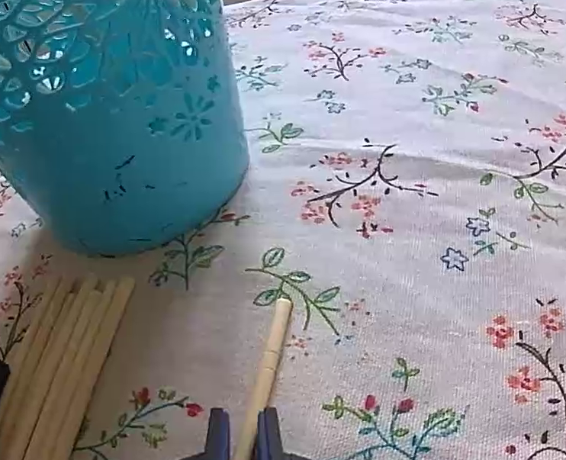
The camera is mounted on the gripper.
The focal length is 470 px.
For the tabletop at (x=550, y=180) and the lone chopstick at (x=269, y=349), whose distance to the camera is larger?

Probably the tabletop.

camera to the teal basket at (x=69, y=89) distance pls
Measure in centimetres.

Depth: 12.5 centimetres.

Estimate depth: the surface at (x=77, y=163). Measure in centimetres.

The depth is 14.4 centimetres.

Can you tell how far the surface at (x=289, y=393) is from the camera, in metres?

Looks like 0.129 metres.

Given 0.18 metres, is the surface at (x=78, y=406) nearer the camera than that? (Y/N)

Y

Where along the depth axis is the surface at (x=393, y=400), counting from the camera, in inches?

Approximately 4.8 inches.

